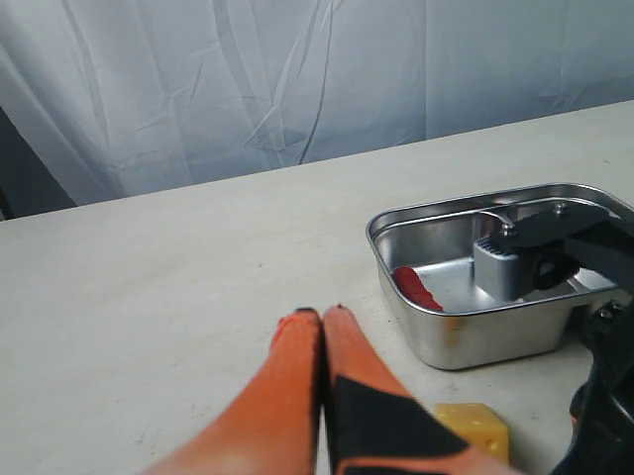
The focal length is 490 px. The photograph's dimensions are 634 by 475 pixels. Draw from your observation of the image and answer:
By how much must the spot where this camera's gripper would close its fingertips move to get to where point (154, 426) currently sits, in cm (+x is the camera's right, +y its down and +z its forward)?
(-10.7, 10.6, 20.3)

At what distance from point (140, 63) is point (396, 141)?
38.8 centimetres

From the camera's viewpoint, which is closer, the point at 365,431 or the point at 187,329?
the point at 365,431

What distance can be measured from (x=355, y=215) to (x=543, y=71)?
0.45m

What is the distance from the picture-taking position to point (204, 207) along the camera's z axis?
1.970 ft

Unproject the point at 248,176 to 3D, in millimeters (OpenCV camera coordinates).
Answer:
(-93, -53, 674)

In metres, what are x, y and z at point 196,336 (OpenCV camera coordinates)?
(-0.095, 0.098, 0.392)

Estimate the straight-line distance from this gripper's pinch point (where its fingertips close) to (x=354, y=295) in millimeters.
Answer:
302

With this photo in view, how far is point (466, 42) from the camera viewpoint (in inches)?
28.33

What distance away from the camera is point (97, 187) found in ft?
2.33

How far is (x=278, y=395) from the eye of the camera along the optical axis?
0.08 metres

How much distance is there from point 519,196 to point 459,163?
8.32 inches

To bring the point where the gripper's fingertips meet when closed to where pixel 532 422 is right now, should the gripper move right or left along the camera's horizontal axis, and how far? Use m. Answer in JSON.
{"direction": "right", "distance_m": 0.129}

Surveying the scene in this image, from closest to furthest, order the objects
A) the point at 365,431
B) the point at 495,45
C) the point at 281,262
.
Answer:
1. the point at 365,431
2. the point at 281,262
3. the point at 495,45

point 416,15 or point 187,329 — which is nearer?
point 187,329

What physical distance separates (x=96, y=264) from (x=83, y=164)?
0.24m

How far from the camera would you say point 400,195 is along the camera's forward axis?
0.58 metres

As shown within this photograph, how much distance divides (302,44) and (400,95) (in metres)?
0.17

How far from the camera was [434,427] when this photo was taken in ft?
0.23

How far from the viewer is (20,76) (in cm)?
62.4

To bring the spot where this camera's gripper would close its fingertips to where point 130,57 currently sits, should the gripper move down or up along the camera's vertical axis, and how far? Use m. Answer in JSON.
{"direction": "up", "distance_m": 0.231}

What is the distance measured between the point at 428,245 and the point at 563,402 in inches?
6.62

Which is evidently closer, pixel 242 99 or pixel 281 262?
pixel 281 262

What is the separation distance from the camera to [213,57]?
65.5 cm

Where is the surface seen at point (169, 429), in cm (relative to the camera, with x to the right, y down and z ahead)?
(-9.4, 13.9, 31.7)

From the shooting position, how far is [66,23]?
0.59m

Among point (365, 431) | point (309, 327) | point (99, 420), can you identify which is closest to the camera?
point (365, 431)
